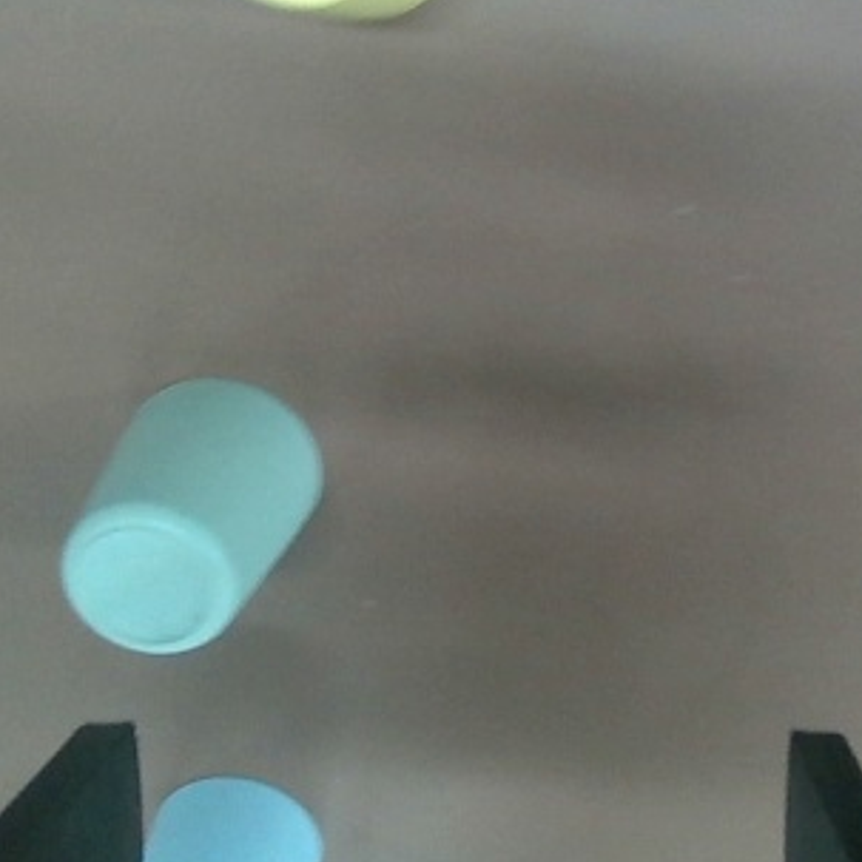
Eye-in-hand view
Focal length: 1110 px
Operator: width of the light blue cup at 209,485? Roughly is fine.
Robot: 0.06 meters
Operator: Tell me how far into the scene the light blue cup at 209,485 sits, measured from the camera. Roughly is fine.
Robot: 0.36 meters
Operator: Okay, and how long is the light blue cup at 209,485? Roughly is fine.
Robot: 0.10 meters
